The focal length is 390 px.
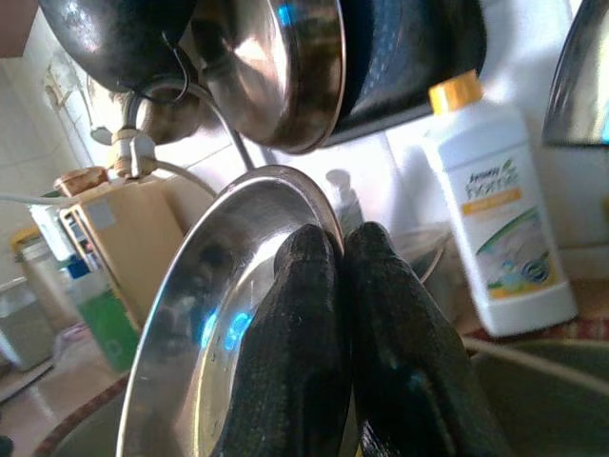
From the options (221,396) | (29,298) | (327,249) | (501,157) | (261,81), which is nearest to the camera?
(327,249)

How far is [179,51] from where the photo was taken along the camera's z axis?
0.455 m

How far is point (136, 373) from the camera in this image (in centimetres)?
19.4

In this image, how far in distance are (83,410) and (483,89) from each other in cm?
66.1

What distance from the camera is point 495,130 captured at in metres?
0.287

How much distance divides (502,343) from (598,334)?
69 millimetres

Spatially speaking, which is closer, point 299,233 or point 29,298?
point 299,233

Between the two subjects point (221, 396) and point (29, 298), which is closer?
point (221, 396)

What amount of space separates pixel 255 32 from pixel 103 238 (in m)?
0.469

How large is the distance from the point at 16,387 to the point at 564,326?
37.94 inches

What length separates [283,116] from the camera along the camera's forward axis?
415mm

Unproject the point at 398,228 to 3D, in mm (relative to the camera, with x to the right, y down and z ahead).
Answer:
(118, 9, 475)

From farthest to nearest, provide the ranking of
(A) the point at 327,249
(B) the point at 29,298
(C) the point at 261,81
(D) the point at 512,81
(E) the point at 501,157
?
(B) the point at 29,298 > (C) the point at 261,81 > (D) the point at 512,81 > (E) the point at 501,157 > (A) the point at 327,249

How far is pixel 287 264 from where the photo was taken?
81 millimetres

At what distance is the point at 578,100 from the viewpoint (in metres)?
0.133

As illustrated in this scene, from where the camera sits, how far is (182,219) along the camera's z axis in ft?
2.577

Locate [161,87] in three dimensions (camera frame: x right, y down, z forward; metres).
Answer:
(-0.176, -0.167, 0.477)

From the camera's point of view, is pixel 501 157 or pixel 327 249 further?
pixel 501 157

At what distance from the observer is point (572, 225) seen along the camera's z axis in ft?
1.128

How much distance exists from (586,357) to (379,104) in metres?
0.280

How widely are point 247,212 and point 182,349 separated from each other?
83 millimetres

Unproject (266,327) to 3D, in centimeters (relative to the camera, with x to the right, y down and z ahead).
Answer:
(-0.6, 1.7, 6.3)

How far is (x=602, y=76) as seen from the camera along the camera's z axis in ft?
0.409
